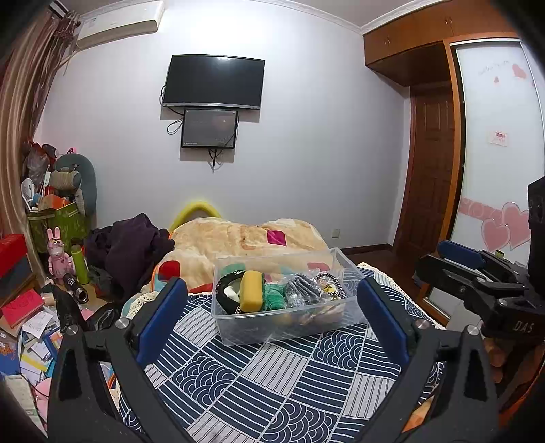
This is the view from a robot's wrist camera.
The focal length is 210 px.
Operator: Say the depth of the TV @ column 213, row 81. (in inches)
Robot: 48.7in
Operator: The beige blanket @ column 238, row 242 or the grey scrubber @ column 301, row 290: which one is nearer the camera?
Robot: The grey scrubber
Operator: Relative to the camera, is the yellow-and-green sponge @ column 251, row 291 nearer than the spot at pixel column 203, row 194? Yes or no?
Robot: Yes
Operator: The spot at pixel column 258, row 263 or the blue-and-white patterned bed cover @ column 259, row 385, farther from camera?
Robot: The spot at pixel column 258, row 263
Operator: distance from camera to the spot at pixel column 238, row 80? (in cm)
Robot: 129.0cm
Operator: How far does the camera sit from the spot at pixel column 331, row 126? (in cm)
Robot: 168.8cm
